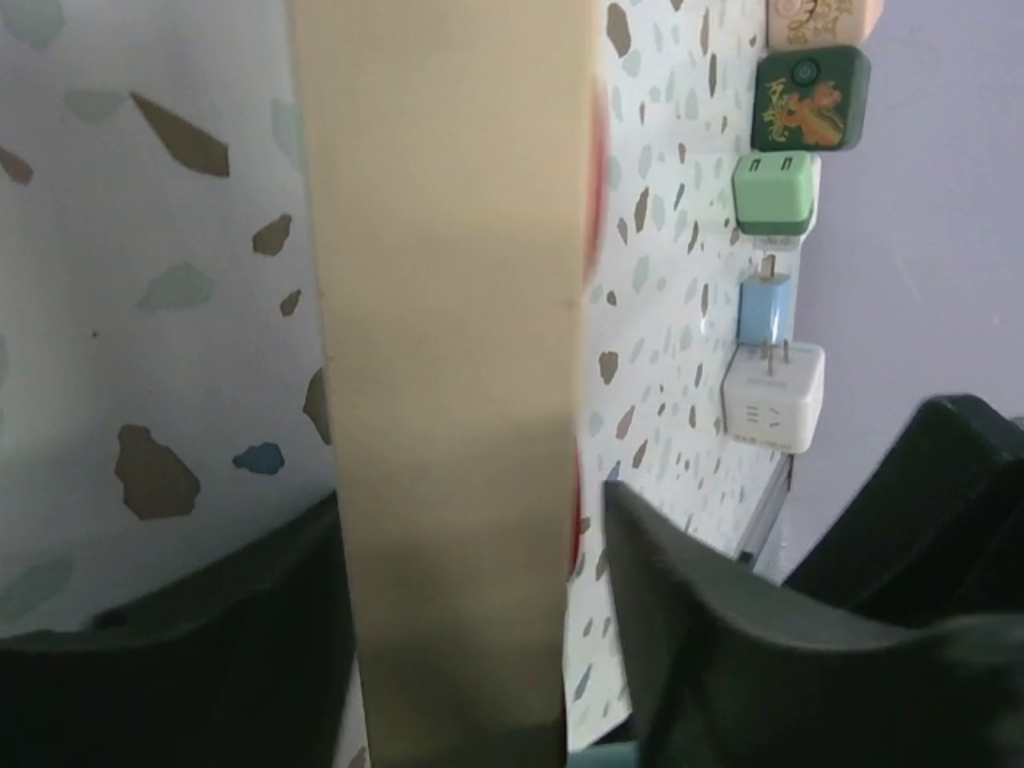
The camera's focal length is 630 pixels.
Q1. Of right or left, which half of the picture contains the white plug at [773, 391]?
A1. right

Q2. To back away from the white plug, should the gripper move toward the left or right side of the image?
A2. left

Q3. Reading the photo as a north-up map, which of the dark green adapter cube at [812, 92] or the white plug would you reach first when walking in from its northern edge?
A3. the dark green adapter cube

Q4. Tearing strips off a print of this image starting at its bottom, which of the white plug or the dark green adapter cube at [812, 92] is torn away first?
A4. the white plug

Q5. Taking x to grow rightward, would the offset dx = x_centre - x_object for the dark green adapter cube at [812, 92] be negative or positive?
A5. negative

